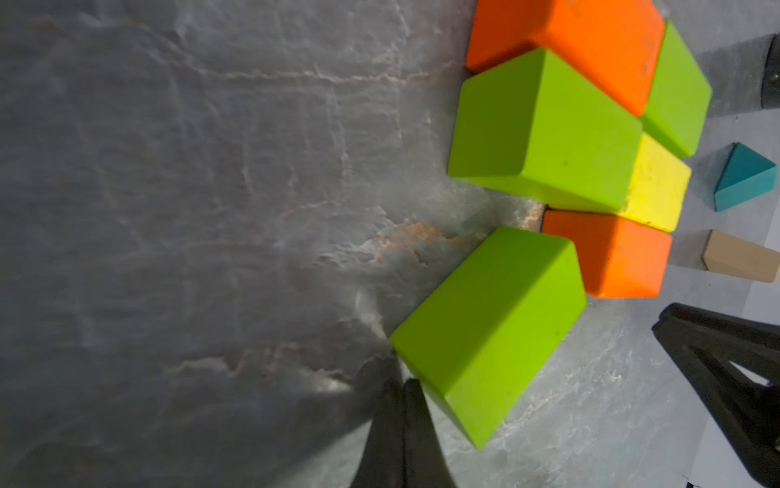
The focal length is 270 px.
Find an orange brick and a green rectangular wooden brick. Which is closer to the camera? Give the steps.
Orange brick: at (605, 36), depth ≈ 7.6 cm
Green rectangular wooden brick: at (681, 92), depth ≈ 10.6 cm
Compare the depths: 7.6 < 10.6
Closer to the camera: orange brick
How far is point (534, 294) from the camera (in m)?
0.081
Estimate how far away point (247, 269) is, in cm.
6.8
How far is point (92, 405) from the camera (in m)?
0.058
